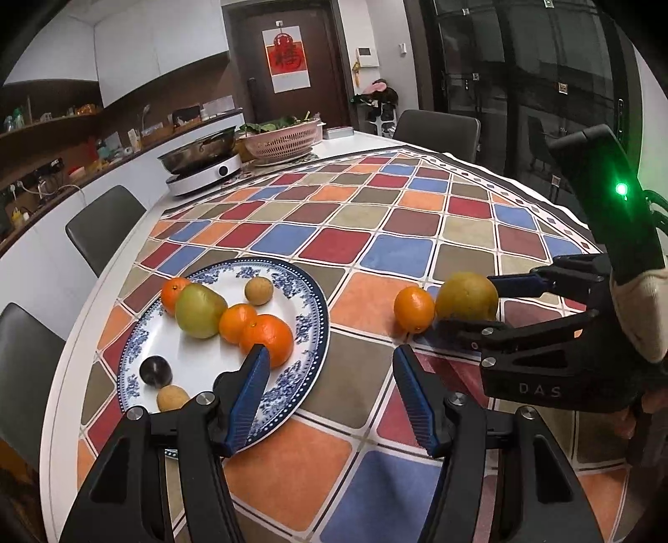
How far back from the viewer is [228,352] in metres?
0.198

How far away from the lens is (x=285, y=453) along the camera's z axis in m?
0.134

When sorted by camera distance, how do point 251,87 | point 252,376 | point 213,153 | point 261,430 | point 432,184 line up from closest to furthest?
1. point 252,376
2. point 261,430
3. point 432,184
4. point 213,153
5. point 251,87

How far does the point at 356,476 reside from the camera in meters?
0.118

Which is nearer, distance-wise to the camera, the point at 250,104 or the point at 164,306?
the point at 164,306

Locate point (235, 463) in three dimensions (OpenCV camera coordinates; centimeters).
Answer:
(-6.2, 11.6, 12.9)

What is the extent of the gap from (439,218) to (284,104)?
220.6cm

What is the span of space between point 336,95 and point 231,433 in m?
2.579

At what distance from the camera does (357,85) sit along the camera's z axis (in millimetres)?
1755

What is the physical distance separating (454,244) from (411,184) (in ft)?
0.661

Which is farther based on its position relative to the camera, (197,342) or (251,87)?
(251,87)

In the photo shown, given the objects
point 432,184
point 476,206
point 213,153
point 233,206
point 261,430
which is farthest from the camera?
point 213,153

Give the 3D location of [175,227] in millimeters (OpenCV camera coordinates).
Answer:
(-327, -121, 461)

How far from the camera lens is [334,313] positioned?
0.720ft

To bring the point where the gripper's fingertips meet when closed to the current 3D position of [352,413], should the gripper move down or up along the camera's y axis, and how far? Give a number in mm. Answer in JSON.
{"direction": "down", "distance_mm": 48}

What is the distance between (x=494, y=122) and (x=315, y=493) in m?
1.768

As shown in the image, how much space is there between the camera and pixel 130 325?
248 millimetres

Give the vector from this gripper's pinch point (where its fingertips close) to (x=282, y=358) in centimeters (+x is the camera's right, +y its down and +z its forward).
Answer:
(-3.4, 1.6, 4.0)

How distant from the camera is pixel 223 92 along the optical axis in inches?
57.67

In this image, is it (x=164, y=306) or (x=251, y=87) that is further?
(x=251, y=87)

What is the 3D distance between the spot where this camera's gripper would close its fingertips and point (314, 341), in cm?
5.4

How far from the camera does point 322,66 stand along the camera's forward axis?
5.582ft

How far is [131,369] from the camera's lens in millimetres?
182

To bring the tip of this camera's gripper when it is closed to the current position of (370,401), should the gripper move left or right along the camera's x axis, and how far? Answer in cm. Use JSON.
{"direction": "right", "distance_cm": 2.6}

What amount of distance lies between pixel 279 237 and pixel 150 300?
0.198 meters

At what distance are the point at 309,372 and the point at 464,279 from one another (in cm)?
12.3

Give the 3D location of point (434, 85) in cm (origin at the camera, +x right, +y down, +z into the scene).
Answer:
(74.3, -142.9, 132.9)
